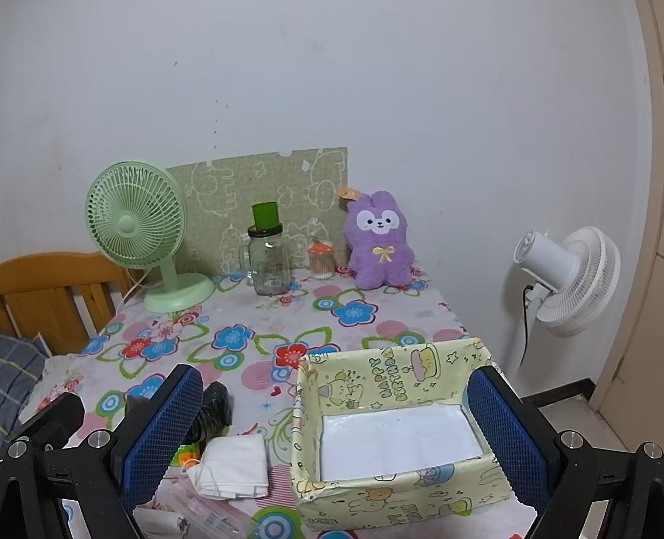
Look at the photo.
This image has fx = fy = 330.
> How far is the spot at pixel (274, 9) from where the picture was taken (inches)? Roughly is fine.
Roughly 23 inches.
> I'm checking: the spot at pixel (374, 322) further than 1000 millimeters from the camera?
Nope.
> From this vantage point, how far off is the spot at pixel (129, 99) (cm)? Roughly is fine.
Roughly 63 centimeters.
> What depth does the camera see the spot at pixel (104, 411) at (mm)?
Roughly 365 millimeters.
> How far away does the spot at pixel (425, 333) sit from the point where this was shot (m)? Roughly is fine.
Roughly 0.52 meters.
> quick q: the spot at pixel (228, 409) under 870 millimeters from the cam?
Yep.
